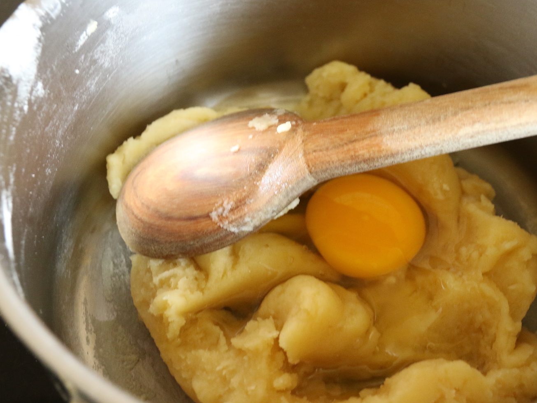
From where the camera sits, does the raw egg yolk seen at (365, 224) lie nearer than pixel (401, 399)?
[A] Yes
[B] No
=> [B] No
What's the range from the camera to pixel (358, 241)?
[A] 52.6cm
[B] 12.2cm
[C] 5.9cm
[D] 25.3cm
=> [D] 25.3cm
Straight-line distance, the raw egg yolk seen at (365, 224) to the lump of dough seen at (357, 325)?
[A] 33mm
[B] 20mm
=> [A] 33mm
